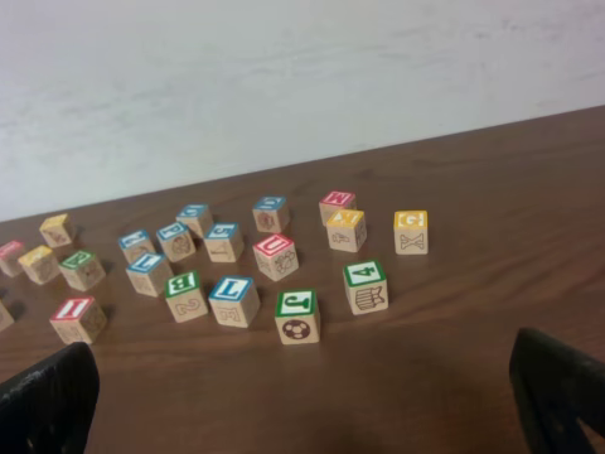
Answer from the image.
Input: Camera distance of the spot at pixel (439, 298)? (in m)
Output: 0.338 m
Input: I need to know: is the spot at pixel (527, 40) over 1.1 m from the camera?
Output: nope
Input: please estimate depth for the spot at pixel (561, 106)
(in m)
Output: 0.611 m
Input: Range to the spot at pixel (487, 337)? (in m)
Output: 0.298 m
Input: Along the viewing direction, how far away is the spot at pixel (485, 255)? (in m)
Output: 0.375 m
Input: Range to the spot at pixel (214, 68)? (in m)
Output: 0.549 m
Input: Quick one: depth of the spot at pixel (398, 116)? (in m)
Output: 0.601 m
Input: How far is the spot at pixel (214, 68) away from the spot at pixel (485, 255)? (in m)
Output: 0.412 m
